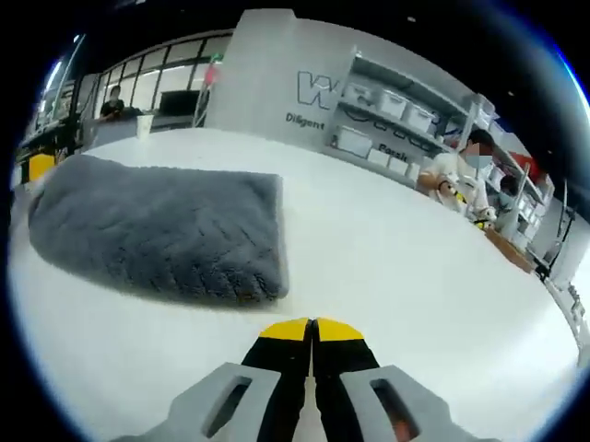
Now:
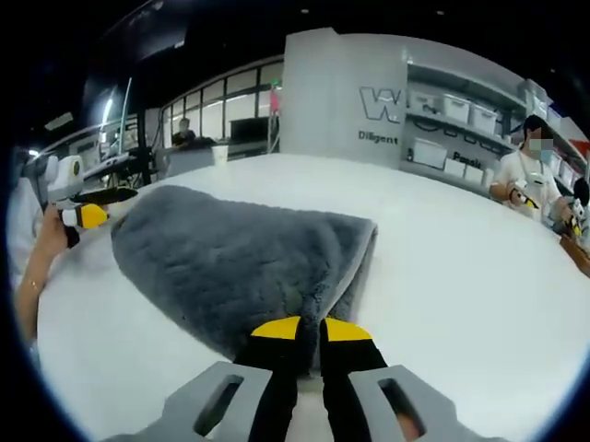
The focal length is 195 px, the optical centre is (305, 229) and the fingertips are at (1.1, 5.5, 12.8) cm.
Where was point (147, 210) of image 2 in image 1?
[64, 182]
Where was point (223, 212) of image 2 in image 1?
[137, 177]
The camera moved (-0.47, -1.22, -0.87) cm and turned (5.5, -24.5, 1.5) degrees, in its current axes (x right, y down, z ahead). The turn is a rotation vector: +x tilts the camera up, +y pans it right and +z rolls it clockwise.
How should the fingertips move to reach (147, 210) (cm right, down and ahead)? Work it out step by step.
In image 1: (64, 182)
Lens distortion: too large to triangulate
Depth by eye ~ 19.6 cm
Right of the camera ~ -21.0 cm
Down from the camera ~ -2.6 cm
From the fingertips = (right, down, depth) - fingertips = (-21.0, -2.6, 19.6) - (1.1, 5.5, 12.8) = (-22.1, -8.1, 6.8) cm
Would closing now pinch that exact spot? no
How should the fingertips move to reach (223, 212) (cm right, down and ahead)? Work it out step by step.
In image 1: (137, 177)
Lens distortion: too large to triangulate
Depth by eye ~ 21.9 cm
Right of the camera ~ -9.8 cm
Down from the camera ~ -2.1 cm
From the fingertips = (right, down, depth) - fingertips = (-9.8, -2.1, 21.9) - (1.1, 5.5, 12.8) = (-10.9, -7.6, 9.1) cm
Would closing now pinch that exact spot? no
